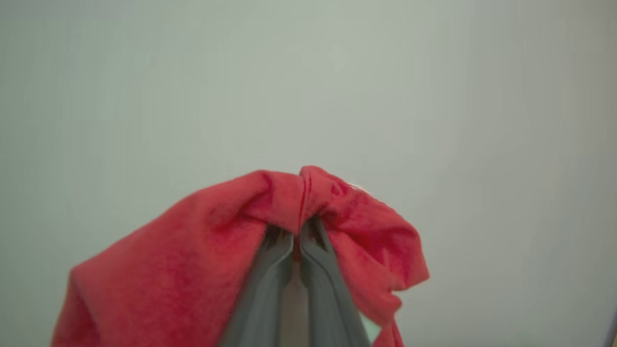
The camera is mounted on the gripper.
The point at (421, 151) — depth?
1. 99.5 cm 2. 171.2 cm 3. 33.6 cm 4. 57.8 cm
4
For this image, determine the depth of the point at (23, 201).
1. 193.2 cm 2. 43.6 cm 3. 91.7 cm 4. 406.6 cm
2
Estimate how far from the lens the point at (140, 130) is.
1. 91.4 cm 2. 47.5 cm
2
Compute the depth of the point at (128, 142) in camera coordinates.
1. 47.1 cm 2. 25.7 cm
1
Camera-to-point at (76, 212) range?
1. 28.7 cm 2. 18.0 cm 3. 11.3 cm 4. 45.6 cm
4
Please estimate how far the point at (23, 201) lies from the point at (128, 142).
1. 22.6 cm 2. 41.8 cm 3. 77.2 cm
1
